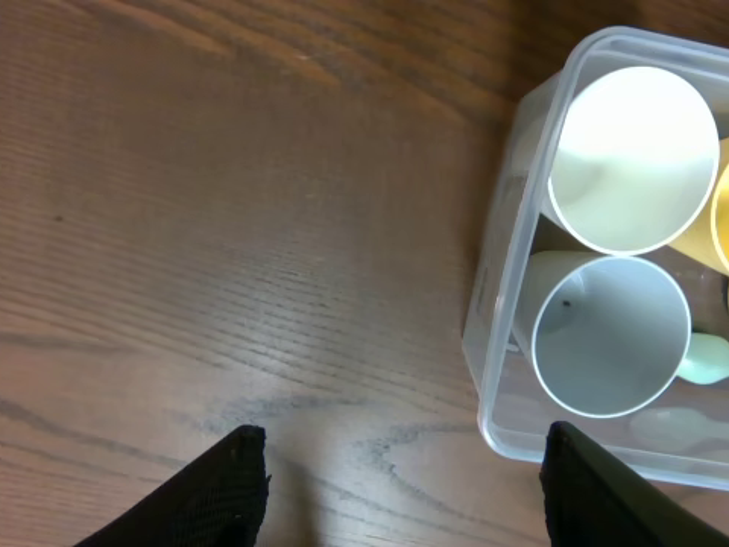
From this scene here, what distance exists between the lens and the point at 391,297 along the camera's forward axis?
11.99 inches

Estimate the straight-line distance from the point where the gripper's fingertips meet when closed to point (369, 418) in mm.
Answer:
234

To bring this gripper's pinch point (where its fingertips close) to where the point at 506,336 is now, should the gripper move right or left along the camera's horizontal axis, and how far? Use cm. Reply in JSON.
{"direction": "right", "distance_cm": 5.6}

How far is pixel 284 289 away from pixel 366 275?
0.165 feet

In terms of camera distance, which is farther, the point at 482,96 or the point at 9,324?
the point at 9,324

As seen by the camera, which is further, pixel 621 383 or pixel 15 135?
pixel 15 135

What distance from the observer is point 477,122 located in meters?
0.283

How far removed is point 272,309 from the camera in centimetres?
30.5

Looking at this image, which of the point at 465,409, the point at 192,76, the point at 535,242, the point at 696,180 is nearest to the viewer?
the point at 696,180

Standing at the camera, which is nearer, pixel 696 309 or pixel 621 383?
pixel 621 383

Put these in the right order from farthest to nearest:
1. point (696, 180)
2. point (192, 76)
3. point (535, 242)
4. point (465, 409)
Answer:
point (465, 409) → point (535, 242) → point (192, 76) → point (696, 180)

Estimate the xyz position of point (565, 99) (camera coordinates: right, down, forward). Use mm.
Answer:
(79, -68, 189)

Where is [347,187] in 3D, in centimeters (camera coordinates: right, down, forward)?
(-1.0, -5.0, 29.0)

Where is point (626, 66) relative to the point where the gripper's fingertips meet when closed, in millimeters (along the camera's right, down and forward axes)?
(103, -119, 99)

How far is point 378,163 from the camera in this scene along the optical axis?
0.288 meters

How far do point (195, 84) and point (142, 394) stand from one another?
0.622 ft

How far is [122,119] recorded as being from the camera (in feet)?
0.923

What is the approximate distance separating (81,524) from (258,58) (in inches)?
12.52

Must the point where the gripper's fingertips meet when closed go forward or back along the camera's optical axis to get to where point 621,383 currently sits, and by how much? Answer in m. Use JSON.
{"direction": "forward", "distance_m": 0.142}

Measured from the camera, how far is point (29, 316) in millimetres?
304

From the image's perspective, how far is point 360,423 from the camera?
1.057 feet

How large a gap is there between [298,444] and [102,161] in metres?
0.207

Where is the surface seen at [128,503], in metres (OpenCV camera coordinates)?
(-0.155, 0.151, 0.331)

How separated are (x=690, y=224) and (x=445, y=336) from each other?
0.151 m

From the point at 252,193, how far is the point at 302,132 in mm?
45

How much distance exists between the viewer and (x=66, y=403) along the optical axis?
1.036ft

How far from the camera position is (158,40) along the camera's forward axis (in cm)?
27.3
